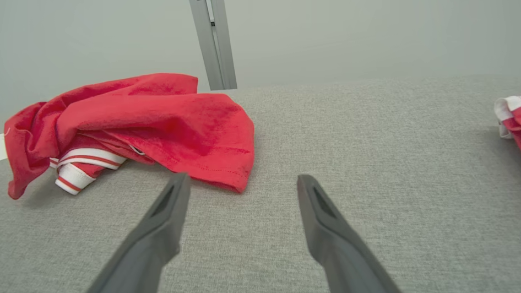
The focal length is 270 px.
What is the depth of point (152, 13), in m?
0.666
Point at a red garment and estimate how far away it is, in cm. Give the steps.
Position in the image: (144, 114)
Edges: (5, 138), (253, 131)
Apparent size = √((253 - 5)² + (138 - 131)²) = 248 px
Real size ≈ 22.1 cm
Distance = focal length × real size / apparent size = 270 × 22.1 / 248 = 24.1 cm
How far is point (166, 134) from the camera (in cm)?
25.9
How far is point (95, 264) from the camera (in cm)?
20.3
